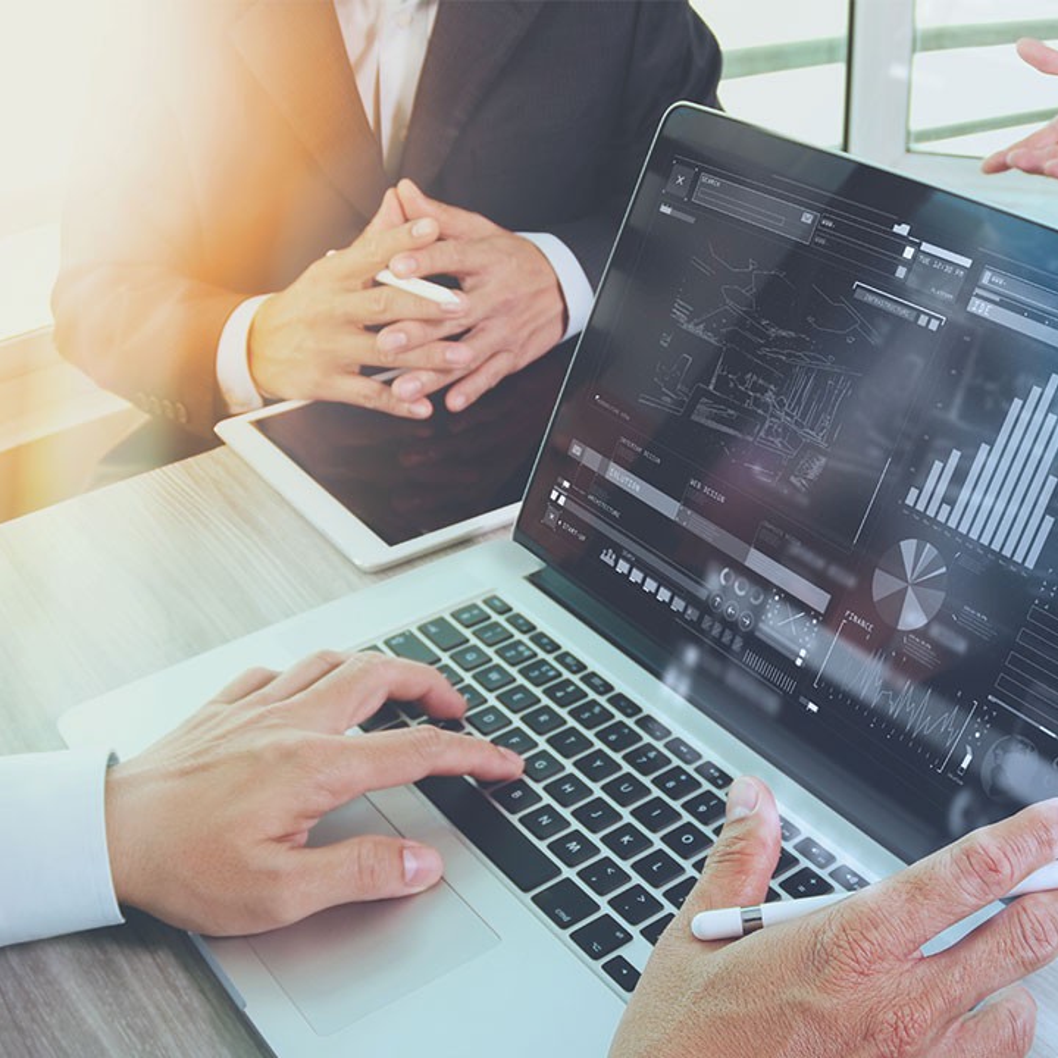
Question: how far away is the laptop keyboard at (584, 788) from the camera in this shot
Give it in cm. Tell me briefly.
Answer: It's roughly 48.8 cm from the lens.

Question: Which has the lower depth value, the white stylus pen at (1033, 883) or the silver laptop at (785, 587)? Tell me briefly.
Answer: Pretty sure it's the white stylus pen.

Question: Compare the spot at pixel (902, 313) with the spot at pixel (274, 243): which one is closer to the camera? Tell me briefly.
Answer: The spot at pixel (902, 313) is closer to the camera.

